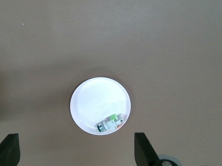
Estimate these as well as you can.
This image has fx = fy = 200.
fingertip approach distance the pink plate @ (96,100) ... 0.436 m
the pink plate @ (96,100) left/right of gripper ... right
